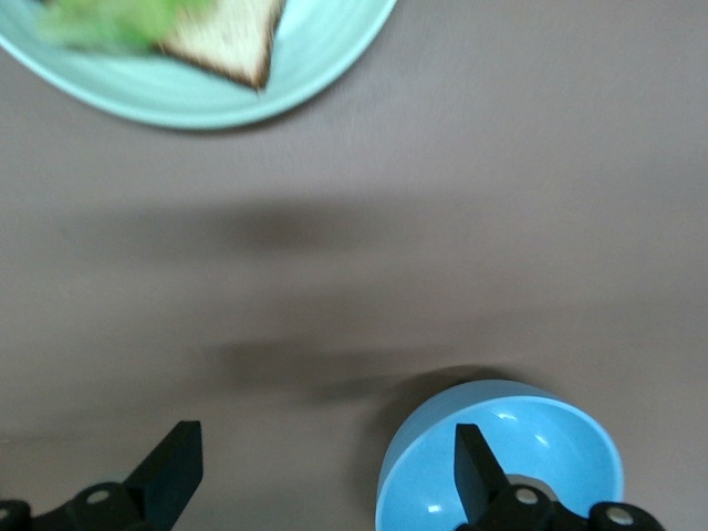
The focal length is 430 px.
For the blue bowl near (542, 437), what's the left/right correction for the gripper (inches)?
Right by 4.9 inches.
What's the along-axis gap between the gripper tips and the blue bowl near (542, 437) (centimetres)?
About 9.4 centimetres.
